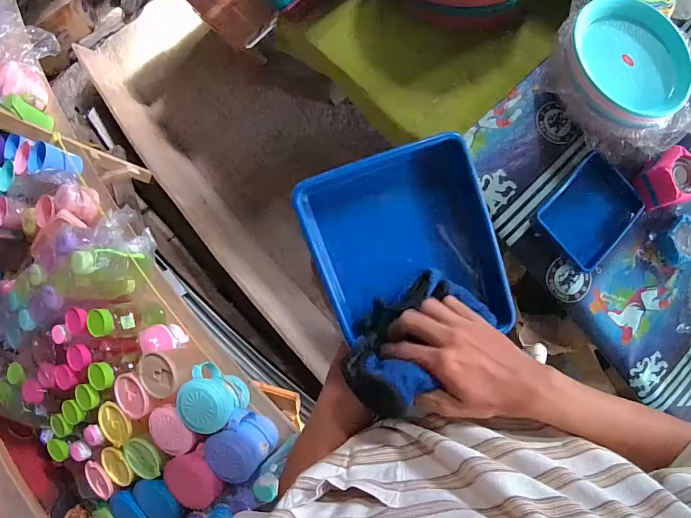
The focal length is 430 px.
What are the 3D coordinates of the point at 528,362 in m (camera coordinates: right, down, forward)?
(0.166, 0.098, 0.357)

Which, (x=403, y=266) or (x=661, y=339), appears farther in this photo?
(x=661, y=339)

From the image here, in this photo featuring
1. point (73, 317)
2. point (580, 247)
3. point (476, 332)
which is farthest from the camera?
point (580, 247)

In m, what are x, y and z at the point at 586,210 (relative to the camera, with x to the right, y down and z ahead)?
(0.534, -0.101, 0.832)

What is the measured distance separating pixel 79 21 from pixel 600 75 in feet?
8.93

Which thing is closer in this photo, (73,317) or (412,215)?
(412,215)

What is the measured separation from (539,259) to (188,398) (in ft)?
2.66

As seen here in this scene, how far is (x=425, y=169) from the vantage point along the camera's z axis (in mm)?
404

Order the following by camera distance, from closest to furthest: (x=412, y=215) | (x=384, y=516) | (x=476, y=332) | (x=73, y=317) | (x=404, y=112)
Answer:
(x=384, y=516) < (x=476, y=332) < (x=412, y=215) < (x=73, y=317) < (x=404, y=112)

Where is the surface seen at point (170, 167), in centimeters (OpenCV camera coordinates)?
(-67.9, -33.6, 151.3)

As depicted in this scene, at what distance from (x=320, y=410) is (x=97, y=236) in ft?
1.90

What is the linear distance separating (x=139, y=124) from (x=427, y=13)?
123.3cm

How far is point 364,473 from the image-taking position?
14.98 inches

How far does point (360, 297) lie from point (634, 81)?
0.77 meters

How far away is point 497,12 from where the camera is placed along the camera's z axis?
0.94 meters

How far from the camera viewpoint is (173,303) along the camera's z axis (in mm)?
904

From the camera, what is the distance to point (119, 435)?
75.2 centimetres

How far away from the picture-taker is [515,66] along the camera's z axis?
3.043ft

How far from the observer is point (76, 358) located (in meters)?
0.74

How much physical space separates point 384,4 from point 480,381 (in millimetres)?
1030

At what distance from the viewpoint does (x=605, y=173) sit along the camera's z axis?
828mm

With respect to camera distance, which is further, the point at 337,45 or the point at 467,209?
the point at 337,45

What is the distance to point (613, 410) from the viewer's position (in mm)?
333
